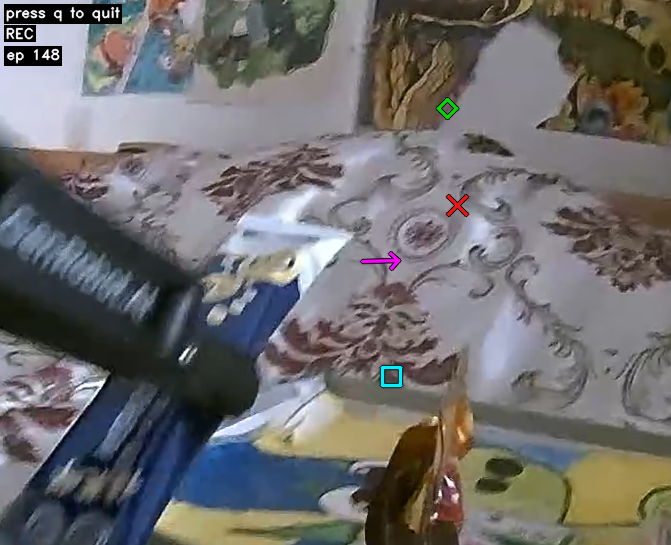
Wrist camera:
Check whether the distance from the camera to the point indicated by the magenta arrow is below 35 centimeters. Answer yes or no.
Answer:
no
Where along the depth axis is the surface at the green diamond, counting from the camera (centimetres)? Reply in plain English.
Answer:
The depth is 112.2 centimeters.
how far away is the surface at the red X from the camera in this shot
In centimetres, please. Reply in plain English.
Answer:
It's about 72.1 centimeters away.
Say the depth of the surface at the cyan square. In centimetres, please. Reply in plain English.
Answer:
Close to 55.2 centimeters.
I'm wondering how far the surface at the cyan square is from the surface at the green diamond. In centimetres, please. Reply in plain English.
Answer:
Around 67.6 centimeters.
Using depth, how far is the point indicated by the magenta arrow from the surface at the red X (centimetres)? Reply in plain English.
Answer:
I get 10.7 centimeters.
